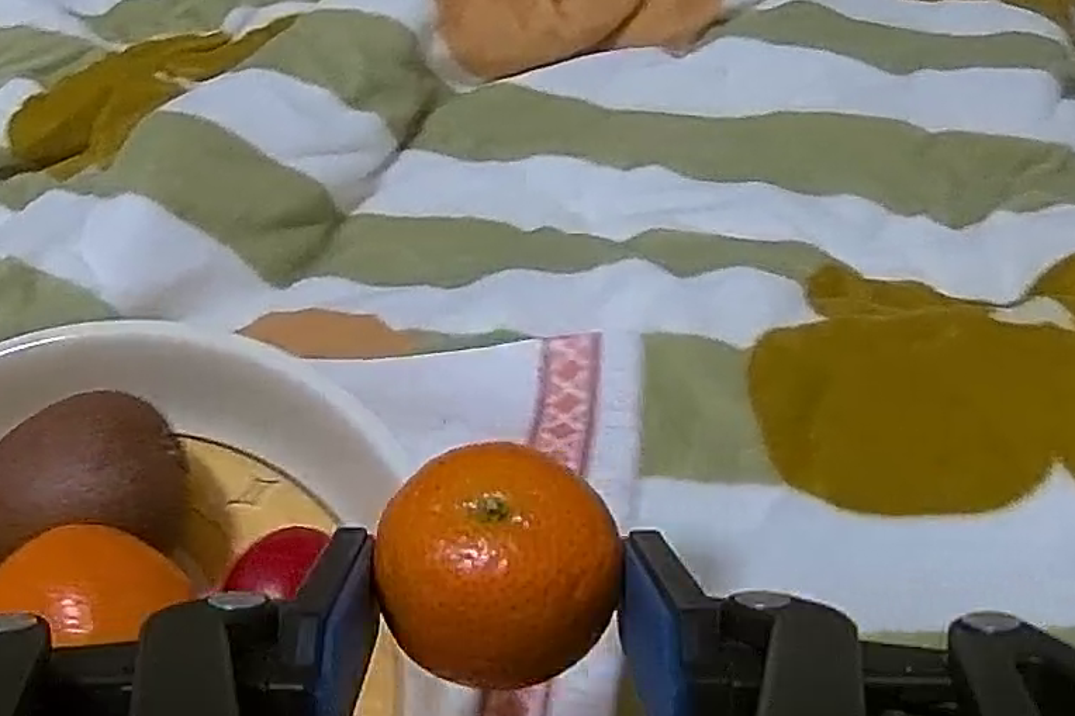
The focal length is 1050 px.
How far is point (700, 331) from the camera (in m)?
0.485
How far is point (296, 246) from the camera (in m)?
0.621
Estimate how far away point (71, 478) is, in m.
0.235
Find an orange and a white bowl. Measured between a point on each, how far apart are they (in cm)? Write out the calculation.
Orange: pixel (494, 554), depth ≈ 12.7 cm
White bowl: pixel (230, 388), depth ≈ 27.8 cm
Difference in the image plane ≈ 7.1 cm
Depth difference = 27.8 - 12.7 = 15.1 cm
Total distance = sqrt(difference in the image plane^2 + depth difference^2) = sqrt(7.1^2 + 15.1^2) = 16.7 cm
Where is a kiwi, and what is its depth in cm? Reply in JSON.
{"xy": [96, 459], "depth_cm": 23.9}
